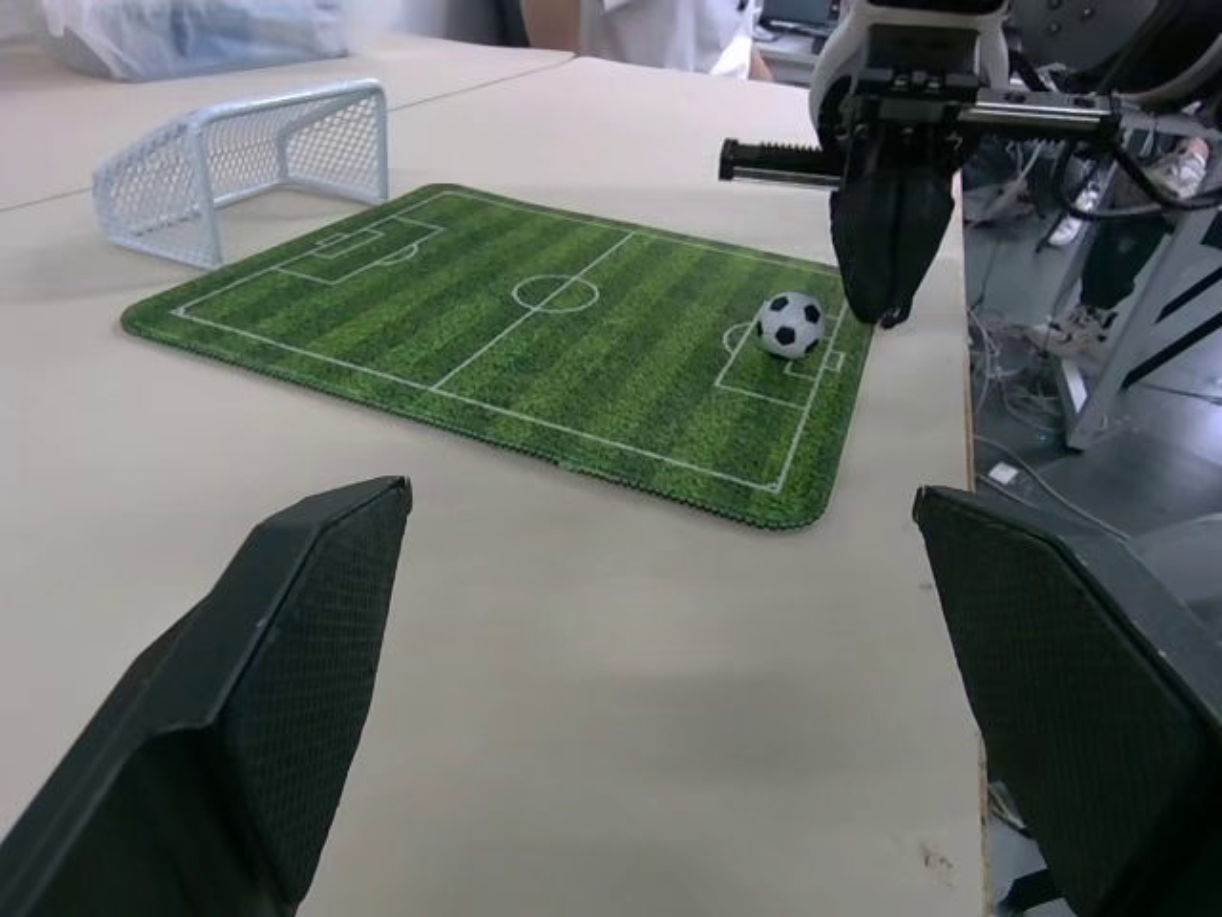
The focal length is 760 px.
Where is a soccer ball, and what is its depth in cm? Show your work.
Pixel: (789, 325)
Edges: (790, 291), (790, 360)
Size in the image = 360 - 291 = 69 px
True size: about 2.2 cm
Depth = focal length * true size / size in the image = 760 * 2.2 / 69 = 24.2 cm
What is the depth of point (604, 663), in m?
0.15
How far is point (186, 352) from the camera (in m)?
0.24
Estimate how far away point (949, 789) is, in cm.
12.8
